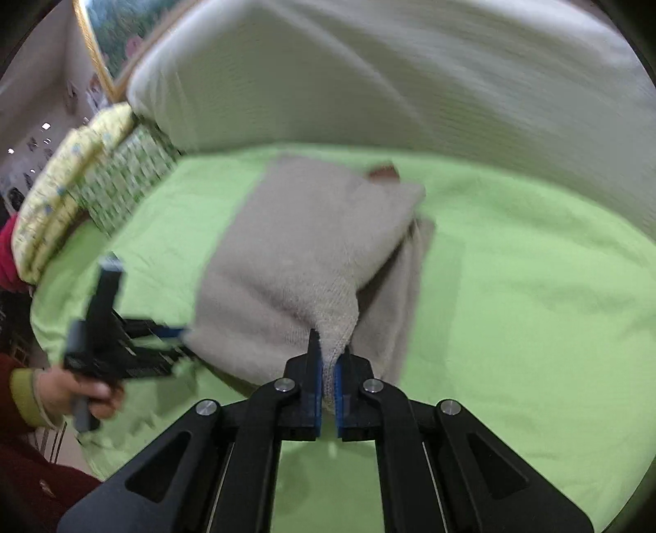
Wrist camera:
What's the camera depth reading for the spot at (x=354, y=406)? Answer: 76 mm
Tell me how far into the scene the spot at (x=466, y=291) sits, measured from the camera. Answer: 238 mm
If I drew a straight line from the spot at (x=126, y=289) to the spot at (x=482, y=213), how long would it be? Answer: 604 mm
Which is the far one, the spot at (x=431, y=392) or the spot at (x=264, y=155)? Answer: the spot at (x=264, y=155)
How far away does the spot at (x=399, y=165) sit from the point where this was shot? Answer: 342 mm
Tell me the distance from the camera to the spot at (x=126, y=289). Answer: 370 mm
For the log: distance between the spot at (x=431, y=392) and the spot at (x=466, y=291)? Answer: 113 mm
